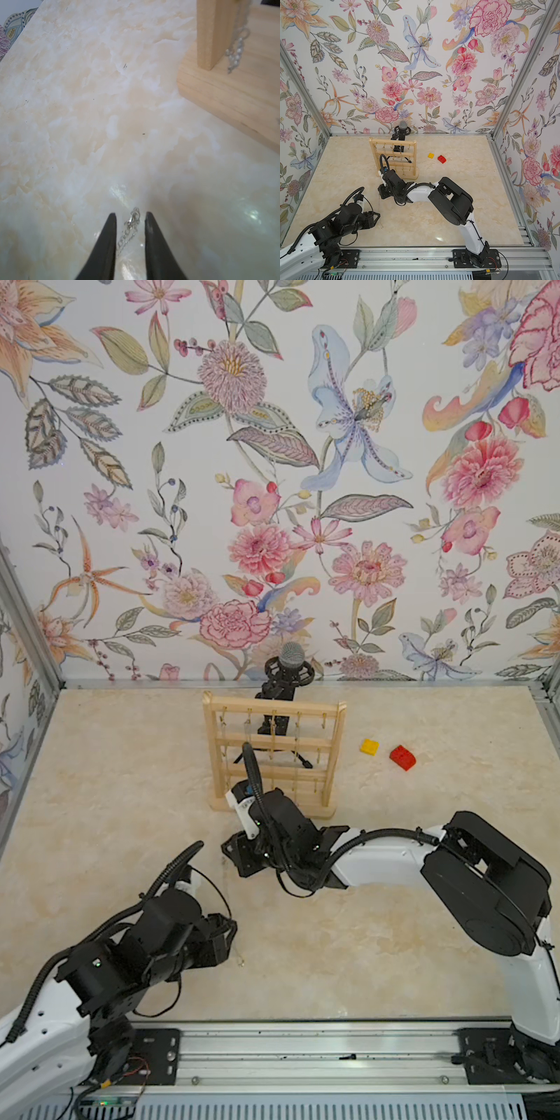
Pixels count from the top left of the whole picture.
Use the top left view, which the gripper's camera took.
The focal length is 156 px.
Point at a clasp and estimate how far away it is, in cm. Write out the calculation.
Location: (134, 217)
Opposite edges: (127, 228), (139, 211)
Size in the image = √((139 - 127)² + (228 - 211)²) = 21 px
Actual size ≈ 1.6 cm
Depth = focal length × actual size / size in the image = 156 × 1.6 / 21 = 11.9 cm
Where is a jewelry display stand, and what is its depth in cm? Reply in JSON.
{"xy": [250, 91], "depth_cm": 10.9}
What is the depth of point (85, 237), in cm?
13.9
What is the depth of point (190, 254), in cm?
10.5
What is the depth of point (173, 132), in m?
0.135
